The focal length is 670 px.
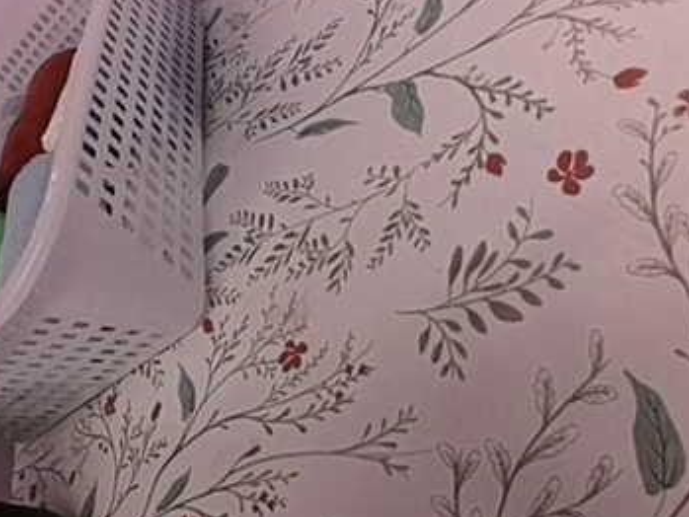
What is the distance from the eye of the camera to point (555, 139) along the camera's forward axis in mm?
220

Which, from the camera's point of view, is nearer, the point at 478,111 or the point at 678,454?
the point at 678,454

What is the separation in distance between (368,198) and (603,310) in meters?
0.115

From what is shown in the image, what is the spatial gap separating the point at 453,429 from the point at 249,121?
8.70 inches

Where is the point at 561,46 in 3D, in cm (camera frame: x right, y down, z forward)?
(8.1, -7.9, 23.3)

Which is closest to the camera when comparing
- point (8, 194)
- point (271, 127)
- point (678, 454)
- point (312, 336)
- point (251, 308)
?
point (678, 454)

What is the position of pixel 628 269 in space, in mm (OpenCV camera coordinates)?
(83, 3, 184)

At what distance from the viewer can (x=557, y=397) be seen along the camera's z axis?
0.604 ft

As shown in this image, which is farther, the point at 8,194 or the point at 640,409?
the point at 8,194

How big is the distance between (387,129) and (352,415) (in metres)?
0.121

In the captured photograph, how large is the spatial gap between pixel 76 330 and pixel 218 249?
89 millimetres

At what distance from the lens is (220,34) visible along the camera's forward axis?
17.34 inches

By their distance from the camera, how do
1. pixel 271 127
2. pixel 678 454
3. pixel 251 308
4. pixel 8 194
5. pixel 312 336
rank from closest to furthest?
pixel 678 454 < pixel 312 336 < pixel 251 308 < pixel 271 127 < pixel 8 194

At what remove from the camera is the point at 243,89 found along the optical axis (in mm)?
380

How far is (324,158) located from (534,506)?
18.1 cm

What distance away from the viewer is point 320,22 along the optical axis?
0.354 m

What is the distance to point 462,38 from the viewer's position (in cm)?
27.2

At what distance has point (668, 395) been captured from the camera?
162 mm

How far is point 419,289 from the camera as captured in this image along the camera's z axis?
23.5 centimetres

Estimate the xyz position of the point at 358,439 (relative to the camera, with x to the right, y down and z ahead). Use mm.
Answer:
(5, 62, 226)

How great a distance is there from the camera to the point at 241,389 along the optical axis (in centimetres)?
27.7

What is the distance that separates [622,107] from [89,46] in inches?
8.54

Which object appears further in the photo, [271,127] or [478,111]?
[271,127]
